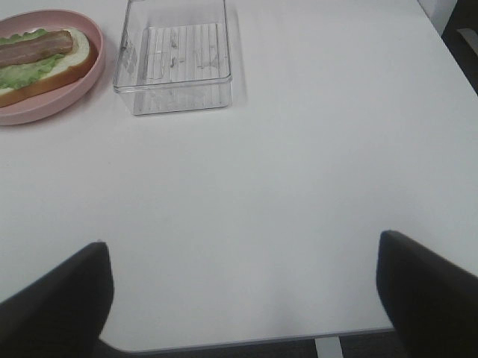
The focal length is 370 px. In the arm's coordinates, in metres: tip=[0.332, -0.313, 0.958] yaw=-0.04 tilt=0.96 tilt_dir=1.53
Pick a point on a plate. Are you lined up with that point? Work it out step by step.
Plate: at (37, 107)
Where the gripper would land if lowered straight down: below the image
Offset right in the image ≈ -0.223 m
Offset up in the image ≈ 0.256 m
Image right, in the arm's axes = (cos(yaw), sin(yaw)) = (cos(-0.04), sin(-0.04)) = (0.999, -0.040)
Image up, in the arm's axes = (-sin(yaw), cos(yaw)) = (0.040, 0.999)
Move = offset right × image right + offset up × image up = -0.223 × (0.999, -0.040) + 0.256 × (0.040, 0.999) = (-0.213, 0.265) m
Goal = tip + move = (0.332, -0.313) + (-0.213, 0.265) = (0.119, -0.048) m
Length of the move = √((-0.213)² + 0.265²) = 0.340 m
Lined up (within 0.02 m)? 0.340 ≥ 0.02, so no
